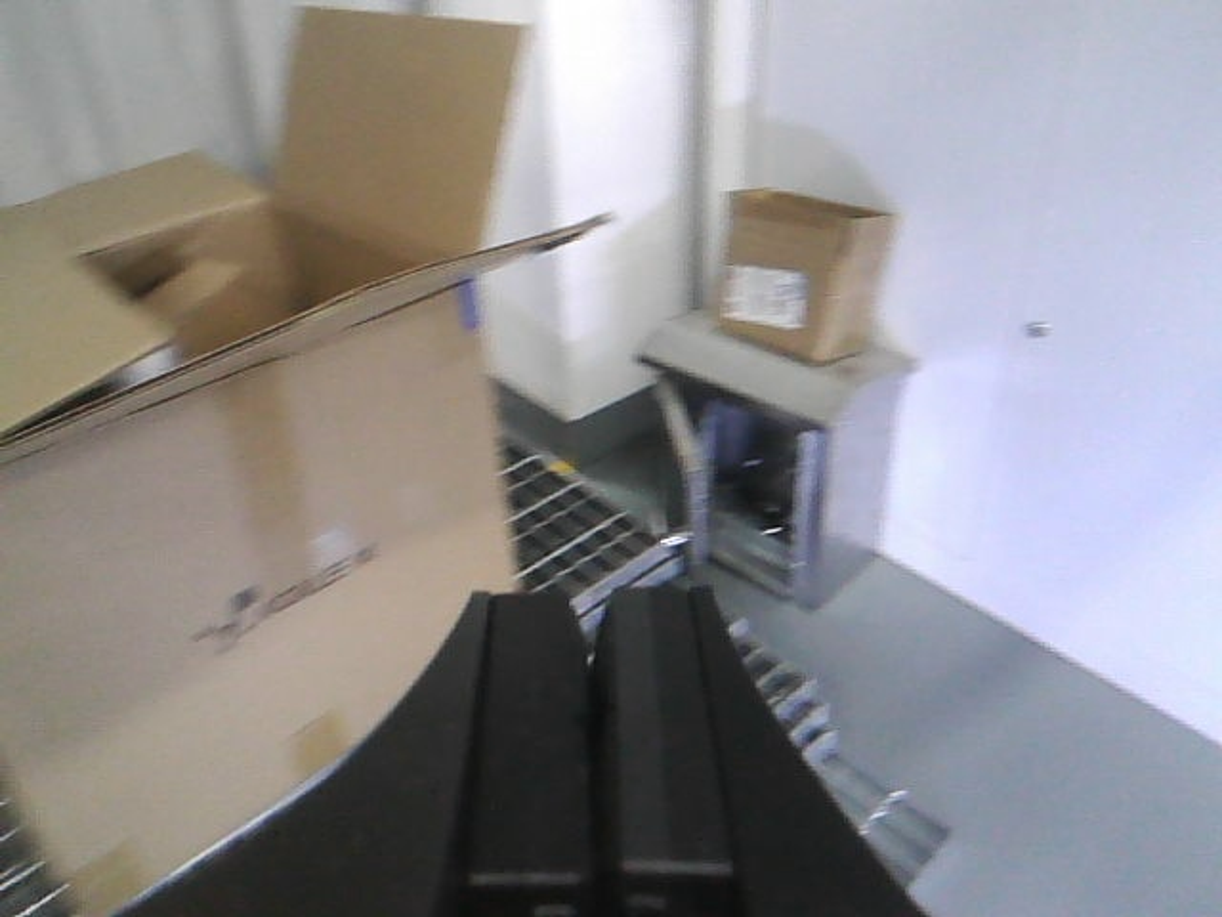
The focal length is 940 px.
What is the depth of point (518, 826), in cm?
7.3
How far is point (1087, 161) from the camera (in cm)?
109.9
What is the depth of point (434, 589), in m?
1.05
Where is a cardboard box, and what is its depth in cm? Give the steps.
Pixel: (804, 256)
Opposite edges: (726, 263), (876, 292)
Size in pixels = √((876 − 726)² + (292 − 263)²) = 153 px
Real size ≈ 22.6 cm
Distance from the camera = focal length × real size ÷ size in pixels = 940 × 22.6 ÷ 153 = 138.8 cm
